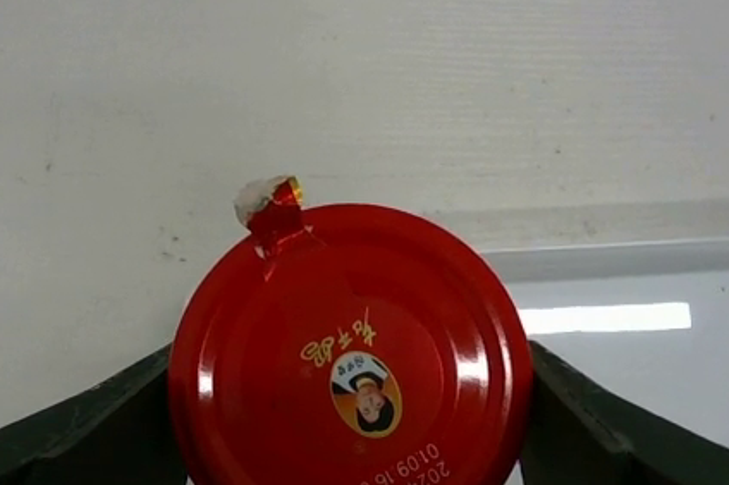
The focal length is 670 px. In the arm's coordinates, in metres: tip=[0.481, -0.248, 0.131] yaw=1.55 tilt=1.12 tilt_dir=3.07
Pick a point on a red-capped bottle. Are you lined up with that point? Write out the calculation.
Red-capped bottle: pixel (351, 384)
Where the gripper would land, going straight down: (354, 356)
Error right in the image ~ -0.003 m
Error up in the image ~ -0.009 m
Image right, in the arm's axes = (cos(yaw), sin(yaw)) = (cos(1.55), sin(1.55)) = (0.021, 1.000)
Image up, in the arm's axes = (-sin(yaw), cos(yaw)) = (-1.000, 0.021)
Move = error right * image right + error up * image up = -0.003 * (0.021, 1.000) + (-0.009) * (-1.000, 0.021) = (0.009, -0.003) m
Goal = tip + move = (0.481, -0.248) + (0.009, -0.003) = (0.490, -0.251) m
Distance to move = sqrt(0.009**2 + (-0.003)**2) = 0.009 m
Lined up (within 0.02 m)? 0.009 < 0.02, so yes
